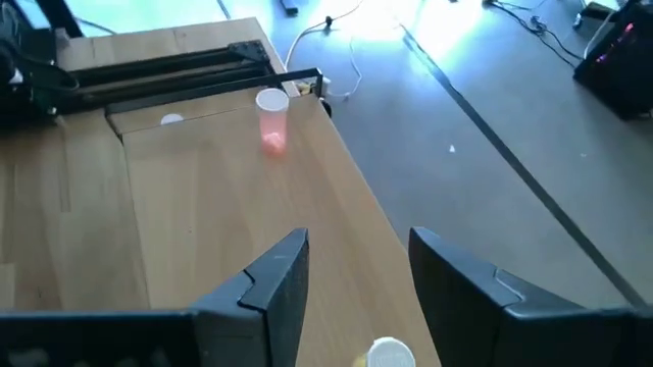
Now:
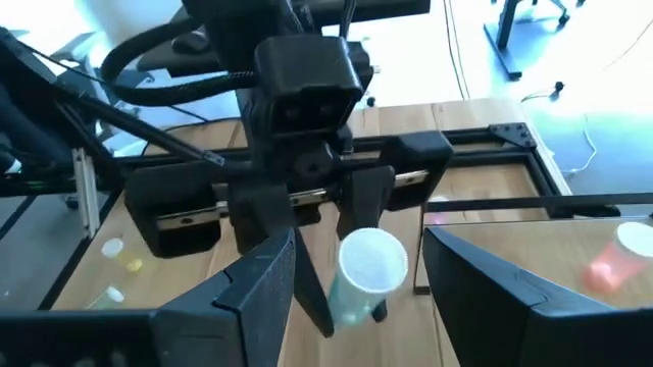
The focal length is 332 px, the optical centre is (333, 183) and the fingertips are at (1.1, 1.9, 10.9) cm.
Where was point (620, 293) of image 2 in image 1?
[287, 151]
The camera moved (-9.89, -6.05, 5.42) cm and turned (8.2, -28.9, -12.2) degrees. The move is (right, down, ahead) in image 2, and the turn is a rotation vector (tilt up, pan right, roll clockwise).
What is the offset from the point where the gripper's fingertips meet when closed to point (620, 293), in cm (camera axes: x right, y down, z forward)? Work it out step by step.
Match in image 1: (287, 151)
Lens distortion: small
With the camera's turn undone = (287, 151) rotated by (-8.2, 28.9, 12.2) degrees = (462, 208)
Parallax in x = 462 − 620 = -158 px
Pixels from centre = 462 − 333 = 129 px
Depth = (focal length × move right − pixels from centre × move ahead) ÷ parallax = (332 × (-9.89) − 129 × 5.42) ÷ (-158) = (-3283.48 − 699.18) ÷ (-158) = -3982.66 ÷ (-158) = 25.2 cm
Right of the camera ≈ 22.2 cm
Down from the camera ≈ 8.5 cm
Offset = (right, down, depth) − fingertips = (22.2, 8.5, 25.2) − (1.1, 1.9, 10.9) = (21.1, 6.6, 14.3) cm
Between the fingers? no
